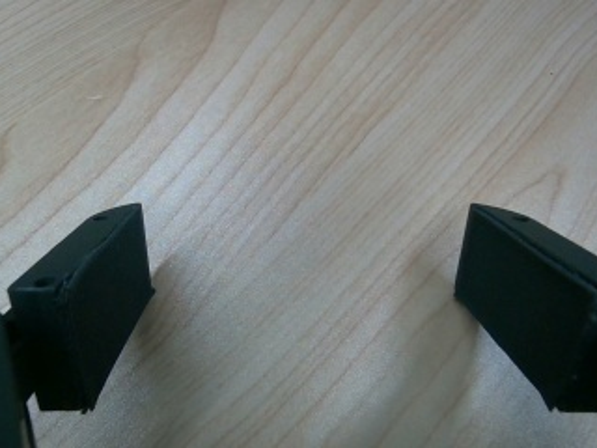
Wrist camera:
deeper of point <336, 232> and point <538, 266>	point <336, 232>
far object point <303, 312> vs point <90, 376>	point <303, 312>
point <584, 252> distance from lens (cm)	7.1
